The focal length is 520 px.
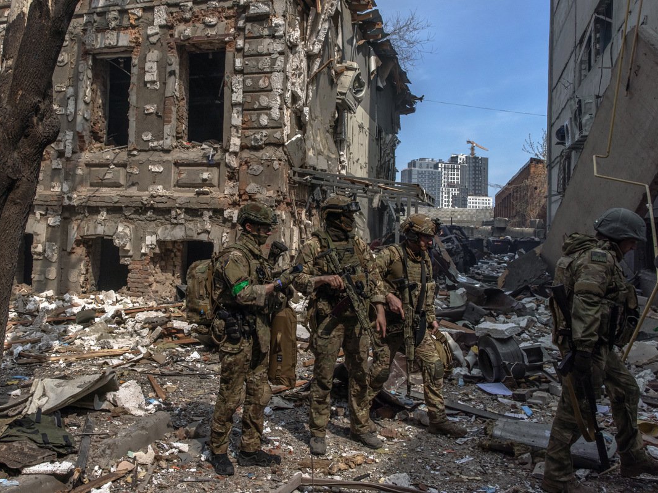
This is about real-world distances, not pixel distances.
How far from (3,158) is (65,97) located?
7.21 m

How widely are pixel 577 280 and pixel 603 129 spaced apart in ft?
22.3

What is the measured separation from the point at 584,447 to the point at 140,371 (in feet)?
16.0

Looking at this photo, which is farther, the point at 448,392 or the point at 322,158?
the point at 322,158

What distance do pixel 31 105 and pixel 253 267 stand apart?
2.28 m

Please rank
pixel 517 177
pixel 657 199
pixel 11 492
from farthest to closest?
pixel 517 177 > pixel 657 199 > pixel 11 492

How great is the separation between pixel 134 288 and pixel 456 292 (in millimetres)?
6508

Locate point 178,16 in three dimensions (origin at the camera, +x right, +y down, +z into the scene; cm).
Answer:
(-284, -434, 972)

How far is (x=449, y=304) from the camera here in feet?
34.6

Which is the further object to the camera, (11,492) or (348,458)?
(348,458)

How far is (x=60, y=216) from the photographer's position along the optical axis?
402 inches

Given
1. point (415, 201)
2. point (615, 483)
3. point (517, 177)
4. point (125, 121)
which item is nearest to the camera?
point (615, 483)

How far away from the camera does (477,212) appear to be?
49563 mm

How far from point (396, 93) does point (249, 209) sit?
19643 millimetres

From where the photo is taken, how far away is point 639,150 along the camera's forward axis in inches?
304

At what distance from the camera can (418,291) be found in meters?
4.83

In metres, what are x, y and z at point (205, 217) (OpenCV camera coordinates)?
(-2.26, -0.54, 9.45)

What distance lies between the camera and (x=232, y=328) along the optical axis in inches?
150

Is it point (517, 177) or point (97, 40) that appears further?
point (517, 177)

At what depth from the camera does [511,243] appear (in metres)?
23.8

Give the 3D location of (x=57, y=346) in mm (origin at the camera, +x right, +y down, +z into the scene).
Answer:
(-3941, 1444, 7402)

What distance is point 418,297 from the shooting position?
4798mm

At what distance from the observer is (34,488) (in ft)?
10.9
